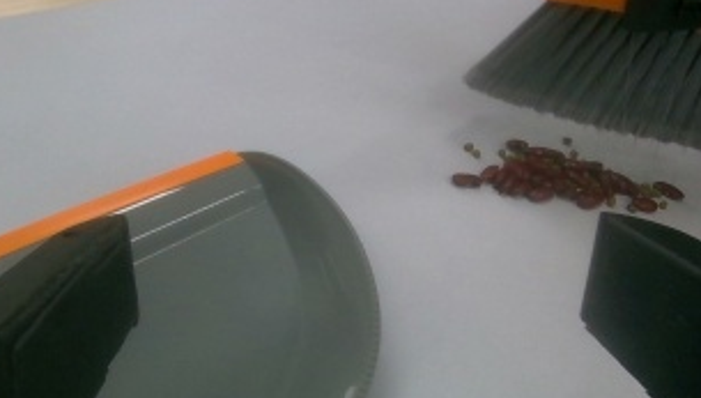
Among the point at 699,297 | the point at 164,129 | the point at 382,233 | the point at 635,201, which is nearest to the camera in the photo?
the point at 699,297

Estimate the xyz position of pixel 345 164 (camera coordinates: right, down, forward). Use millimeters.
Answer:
(-3, -18, 264)

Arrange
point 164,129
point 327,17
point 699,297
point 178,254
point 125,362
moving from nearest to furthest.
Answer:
point 699,297 → point 125,362 → point 178,254 → point 164,129 → point 327,17

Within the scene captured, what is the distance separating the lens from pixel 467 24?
1.373 ft

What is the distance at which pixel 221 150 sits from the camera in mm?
252

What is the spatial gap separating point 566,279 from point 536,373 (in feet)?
0.18

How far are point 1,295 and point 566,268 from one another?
232 mm

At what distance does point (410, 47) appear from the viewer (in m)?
0.37

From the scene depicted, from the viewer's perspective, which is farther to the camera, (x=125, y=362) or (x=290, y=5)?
(x=290, y=5)

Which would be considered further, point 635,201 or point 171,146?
point 635,201

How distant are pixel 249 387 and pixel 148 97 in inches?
7.08

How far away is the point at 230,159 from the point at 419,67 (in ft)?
0.55

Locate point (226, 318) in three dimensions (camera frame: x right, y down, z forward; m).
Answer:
(-0.047, 0.045, 0.185)

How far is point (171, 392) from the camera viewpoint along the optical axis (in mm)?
162

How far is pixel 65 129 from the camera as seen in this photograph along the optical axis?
0.24 metres

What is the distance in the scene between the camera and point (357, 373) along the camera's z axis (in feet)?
0.60

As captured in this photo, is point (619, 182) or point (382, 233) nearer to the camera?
point (382, 233)

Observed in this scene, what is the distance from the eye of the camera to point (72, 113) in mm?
253

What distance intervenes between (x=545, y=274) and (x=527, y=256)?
12mm

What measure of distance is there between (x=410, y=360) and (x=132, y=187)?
0.14 metres

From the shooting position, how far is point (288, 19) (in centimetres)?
36.9

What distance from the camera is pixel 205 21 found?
1.134 feet

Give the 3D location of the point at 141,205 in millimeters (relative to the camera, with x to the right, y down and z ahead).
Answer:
(-91, 3, 211)
